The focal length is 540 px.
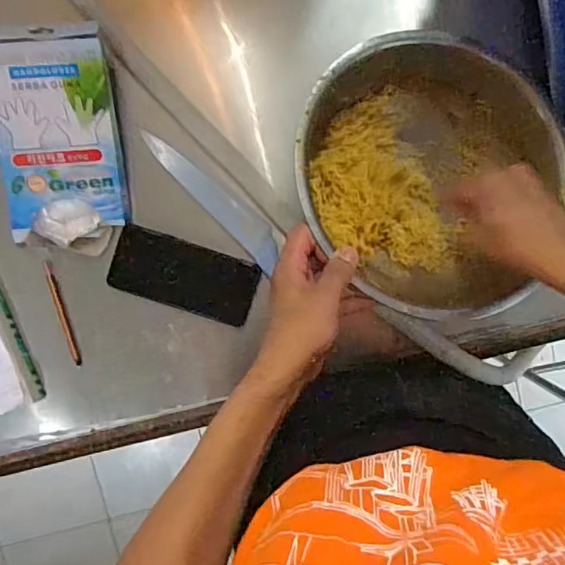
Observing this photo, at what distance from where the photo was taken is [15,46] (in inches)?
21.04

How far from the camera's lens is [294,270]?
1.532 ft

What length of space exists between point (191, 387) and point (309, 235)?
0.821 ft

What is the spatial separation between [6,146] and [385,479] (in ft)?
1.588

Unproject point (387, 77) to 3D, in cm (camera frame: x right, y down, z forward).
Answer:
(11.4, -22.2, 57.7)

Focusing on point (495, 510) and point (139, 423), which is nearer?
point (495, 510)

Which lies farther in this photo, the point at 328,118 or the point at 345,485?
the point at 328,118

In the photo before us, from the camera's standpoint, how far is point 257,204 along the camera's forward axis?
613 mm

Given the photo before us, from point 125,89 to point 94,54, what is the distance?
0.175ft

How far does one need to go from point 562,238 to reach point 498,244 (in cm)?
4.9

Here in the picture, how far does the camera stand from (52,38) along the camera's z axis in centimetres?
54.0

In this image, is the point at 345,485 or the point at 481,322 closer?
the point at 345,485

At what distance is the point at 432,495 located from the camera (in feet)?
1.128

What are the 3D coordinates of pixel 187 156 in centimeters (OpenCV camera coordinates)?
(-10.5, -14.1, 60.5)

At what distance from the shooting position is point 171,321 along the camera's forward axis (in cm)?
62.5

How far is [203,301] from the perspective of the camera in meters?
0.624

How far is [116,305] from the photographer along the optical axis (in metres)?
0.619

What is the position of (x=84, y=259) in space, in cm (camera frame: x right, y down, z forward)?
(-21.6, -2.7, 60.4)

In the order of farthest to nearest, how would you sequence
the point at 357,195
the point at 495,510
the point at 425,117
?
1. the point at 425,117
2. the point at 357,195
3. the point at 495,510

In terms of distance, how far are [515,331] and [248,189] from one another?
359 millimetres

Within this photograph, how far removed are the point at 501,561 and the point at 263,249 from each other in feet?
1.300

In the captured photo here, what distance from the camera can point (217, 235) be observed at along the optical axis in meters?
0.617

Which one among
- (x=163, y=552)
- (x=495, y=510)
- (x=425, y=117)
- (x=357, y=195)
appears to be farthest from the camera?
(x=425, y=117)
